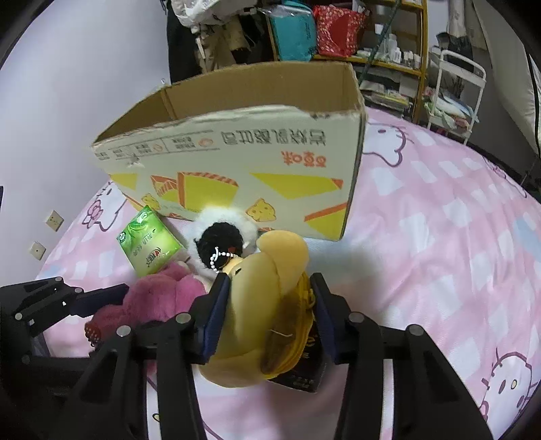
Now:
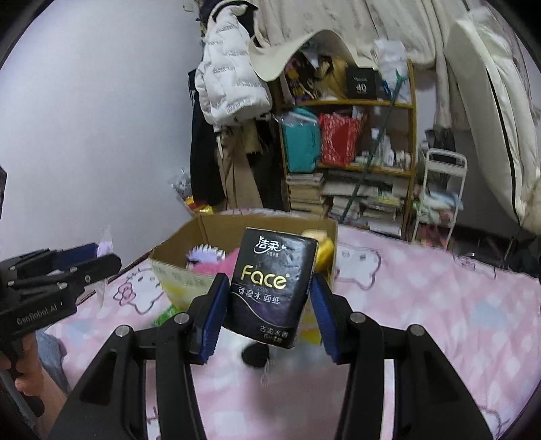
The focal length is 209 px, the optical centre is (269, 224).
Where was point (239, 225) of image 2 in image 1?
[214, 85]
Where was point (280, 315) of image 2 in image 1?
moved
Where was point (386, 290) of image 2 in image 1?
[419, 172]
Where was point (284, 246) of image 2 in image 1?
moved
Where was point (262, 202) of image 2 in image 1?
hidden
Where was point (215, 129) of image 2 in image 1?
[194, 31]
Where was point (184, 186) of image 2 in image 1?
hidden
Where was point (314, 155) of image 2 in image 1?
[309, 46]
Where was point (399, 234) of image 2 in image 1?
hidden
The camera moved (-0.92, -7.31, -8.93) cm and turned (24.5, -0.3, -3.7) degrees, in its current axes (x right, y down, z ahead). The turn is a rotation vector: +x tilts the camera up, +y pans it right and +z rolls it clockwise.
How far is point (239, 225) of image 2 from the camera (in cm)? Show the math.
In image 1: (214, 85)
Lens distortion: too large to triangulate
Depth by eye ≈ 35.4 cm
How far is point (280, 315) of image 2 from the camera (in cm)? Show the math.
In image 1: it moved, so can't triangulate
Depth by eye ≈ 10.3 cm
